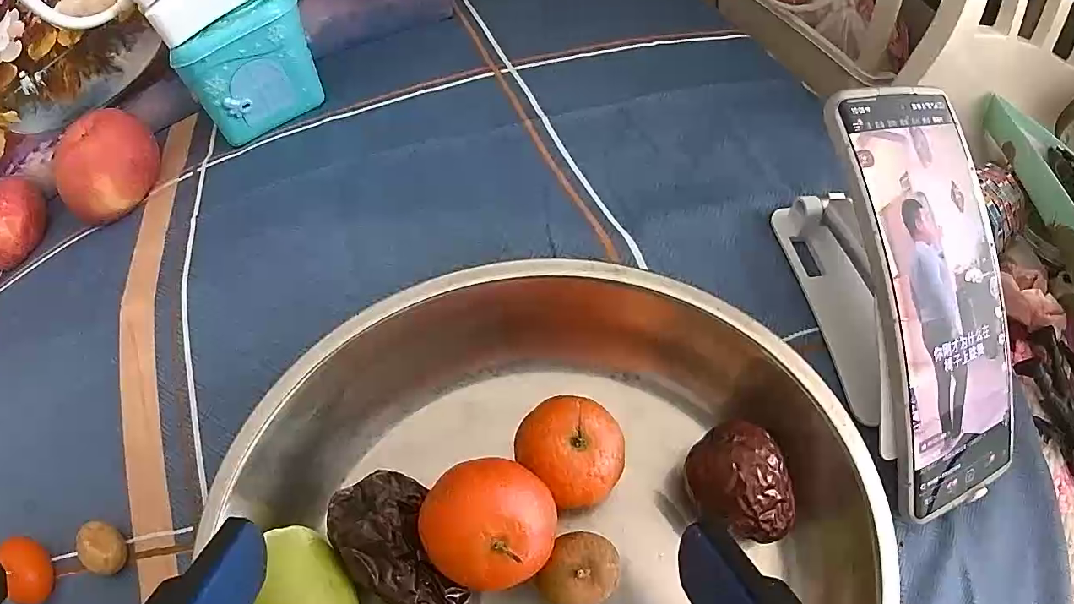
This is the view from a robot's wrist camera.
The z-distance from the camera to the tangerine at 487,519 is 0.131 meters.
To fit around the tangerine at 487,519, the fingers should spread 0.037 meters.
